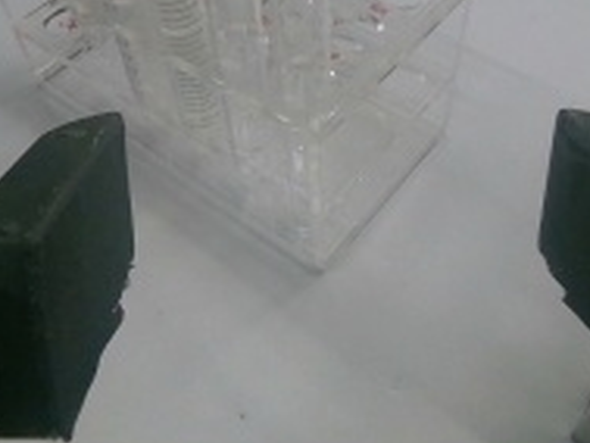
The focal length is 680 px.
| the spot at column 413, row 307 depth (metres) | 0.223 |
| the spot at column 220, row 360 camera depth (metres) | 0.216 |
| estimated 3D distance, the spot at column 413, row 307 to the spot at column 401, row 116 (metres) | 0.072 |
